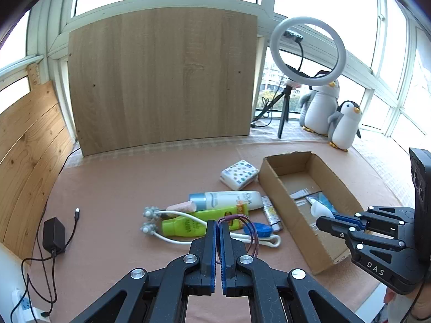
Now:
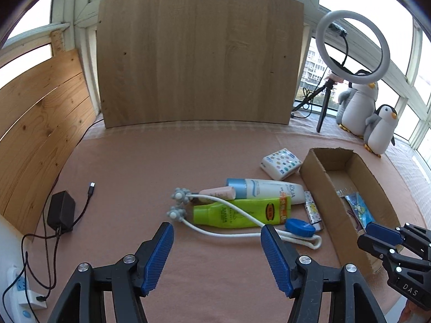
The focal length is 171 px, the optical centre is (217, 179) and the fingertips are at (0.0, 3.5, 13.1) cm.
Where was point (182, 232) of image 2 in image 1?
[154, 243]
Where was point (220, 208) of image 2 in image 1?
[184, 220]
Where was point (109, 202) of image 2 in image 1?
[93, 224]
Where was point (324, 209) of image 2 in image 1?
[282, 210]
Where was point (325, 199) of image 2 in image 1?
[281, 201]
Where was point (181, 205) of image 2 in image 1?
[152, 221]
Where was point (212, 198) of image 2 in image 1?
[176, 213]
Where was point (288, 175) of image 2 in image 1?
[246, 184]
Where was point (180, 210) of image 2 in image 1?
[151, 225]
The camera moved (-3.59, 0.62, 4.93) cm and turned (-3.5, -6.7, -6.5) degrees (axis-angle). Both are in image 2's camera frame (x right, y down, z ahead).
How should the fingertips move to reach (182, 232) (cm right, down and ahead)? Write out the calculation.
Match in image 1: (154, 243)
Lens distortion: too large to triangulate
Depth: about 25.6 cm
Right of the camera: about -5.5 cm
Down from the camera: about 8.3 cm
Offset = (right, down, depth) - fingertips = (-5.5, 8.3, 25.6) - (0.0, 3.5, 13.1) = (-5.5, 4.8, 12.5) cm
Would the fingertips close on that exact spot? no
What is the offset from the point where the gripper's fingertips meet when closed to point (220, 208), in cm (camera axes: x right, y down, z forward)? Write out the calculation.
Match in image 1: (184, 220)
Lens distortion: too large to triangulate
Depth: about 25.9 cm
Right of the camera = (x - centre x) * depth / focal length = (220 - 217) * 25.9 / 171 = 0.5 cm
Down from the camera = (y - centre y) * depth / focal length = (208 - 179) * 25.9 / 171 = 4.4 cm
Offset = (right, down, depth) - fingertips = (0.5, 4.4, 25.9) - (0.0, 3.5, 13.1) = (0.5, 0.9, 12.8) cm
Would the fingertips close on that exact spot? no
